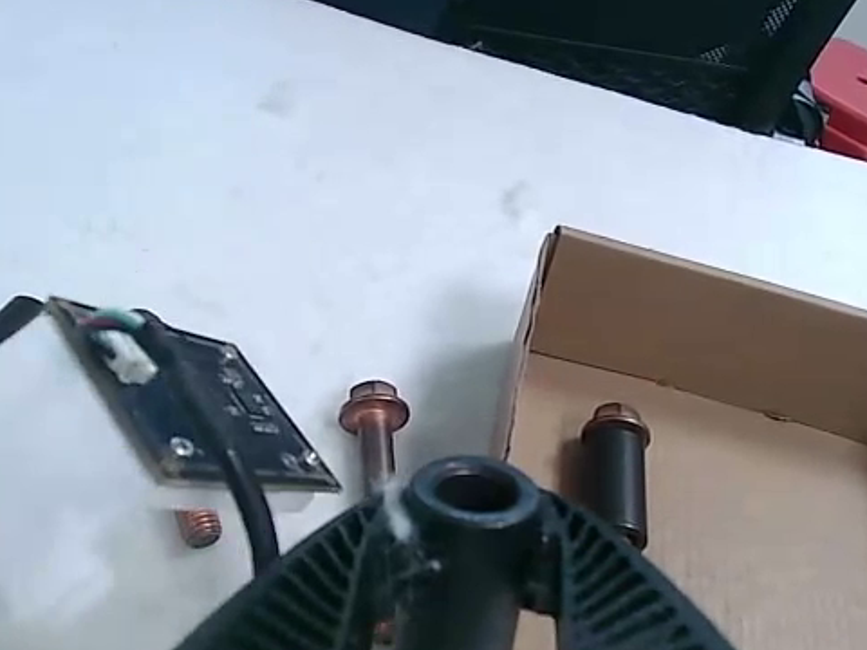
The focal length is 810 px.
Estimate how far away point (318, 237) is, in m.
0.368
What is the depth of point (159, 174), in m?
0.372
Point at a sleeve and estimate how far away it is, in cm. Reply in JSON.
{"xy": [461, 587], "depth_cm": 12.1}
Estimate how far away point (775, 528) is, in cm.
31.7
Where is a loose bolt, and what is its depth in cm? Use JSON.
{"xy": [376, 428], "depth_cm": 28.6}
